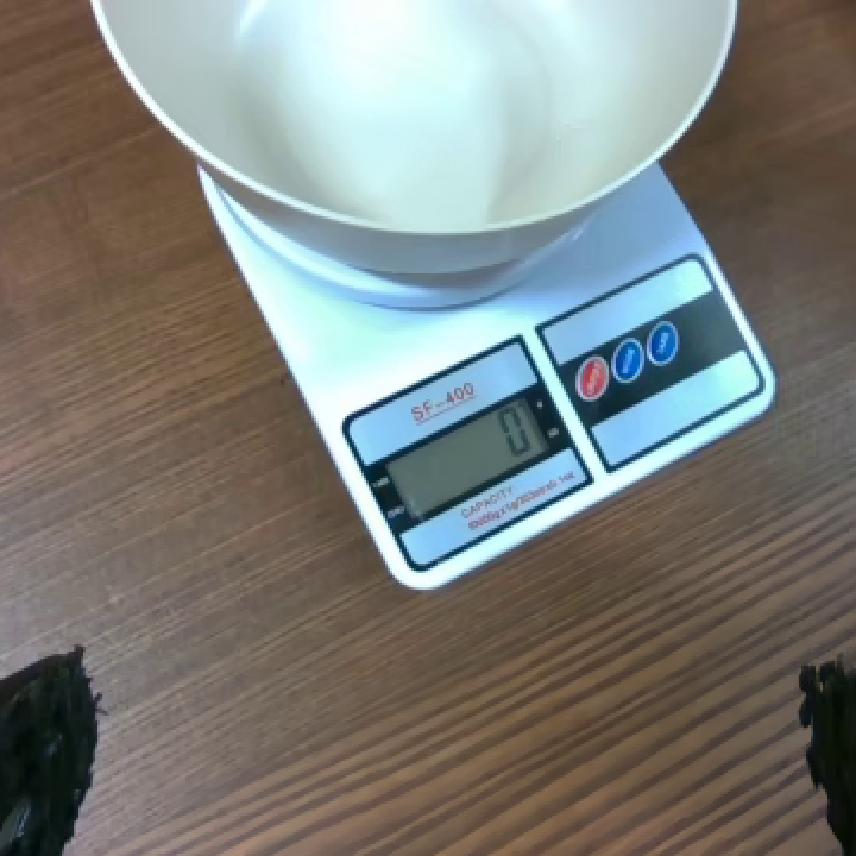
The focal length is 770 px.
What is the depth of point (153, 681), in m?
0.25
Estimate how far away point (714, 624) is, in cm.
27.1
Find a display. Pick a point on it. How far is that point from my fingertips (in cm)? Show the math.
Where the fingertips would meet: at (462, 702), depth ~ 9.5 cm
Display: at (493, 443), depth ~ 25.5 cm
Forward = object depth - fingertip depth = 25.5 - 9.5 = 16.0 cm
Right of the fingertips ~ 0.9 cm
Down from the fingertips ~ -2.9 cm
Distance = sqrt(forward**2 + right**2 + down**2) = sqrt(16.0**2 + 0.9**2 + (-2.9)**2) = 16.3 cm
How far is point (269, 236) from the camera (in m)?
0.24
